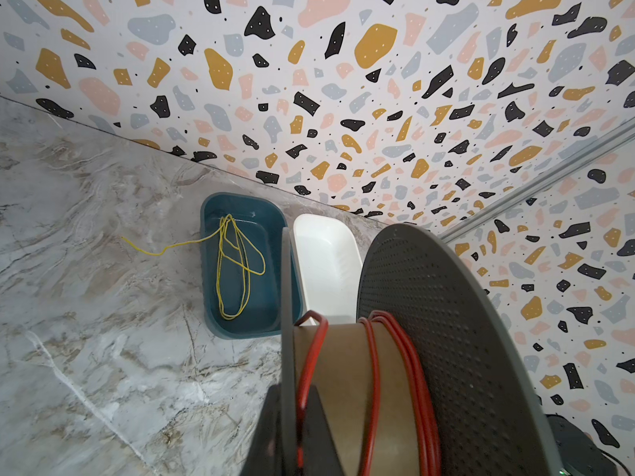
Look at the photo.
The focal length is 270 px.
Determine whether pixel (260, 402) is located at a distance greater than 84 centimetres from the camera. (yes/no)
No

Determine whether pixel (275, 52) is located at a distance greater than 64 centimetres from the camera. (yes/no)
No

Determine whether pixel (249, 271) is located at a distance greater than 70 centimetres from the camera. (yes/no)
No

Determine whether pixel (235, 144) is located at a distance greater than 30 centimetres from the camera. (yes/no)
Yes

Determine whether pixel (279, 79) is located at a distance greater than 69 centimetres from the camera. (yes/no)
No

Determine whether pixel (54, 317) is located at a distance greater than 20 centimetres from the camera. (yes/no)
Yes

what depth is pixel (147, 328) at
Answer in cm. Write numbers in words.
Thirty-six centimetres

